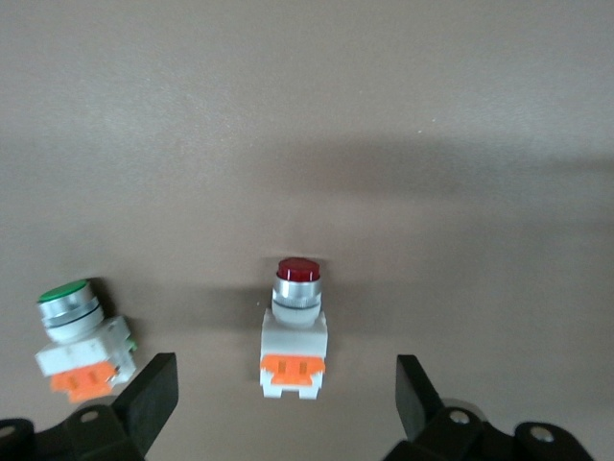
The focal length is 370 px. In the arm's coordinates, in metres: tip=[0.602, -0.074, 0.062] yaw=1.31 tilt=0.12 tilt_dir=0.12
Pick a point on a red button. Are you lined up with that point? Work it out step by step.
Red button: pixel (295, 327)
Going straight down, the gripper lands at: (288, 333)
Offset right in the picture ≈ 0.004 m
Offset up in the picture ≈ 0.002 m
Picture right, in the arm's axes = (cos(yaw), sin(yaw)) = (cos(1.31), sin(1.31)) = (0.258, 0.966)
Picture up, in the arm's axes = (-sin(yaw), cos(yaw)) = (-0.966, 0.258)
Move = offset right × picture right + offset up × picture up = 0.004 × (0.258, 0.966) + 0.002 × (-0.966, 0.258) = (-0.001, 0.004) m
New position = tip + move = (0.602, -0.074) + (-0.001, 0.004) = (0.601, -0.070) m
Distance to move = √((-0.001)² + 0.004²) = 0.004 m
Lined up (within 0.02 m)? 0.004 < 0.02, so yes
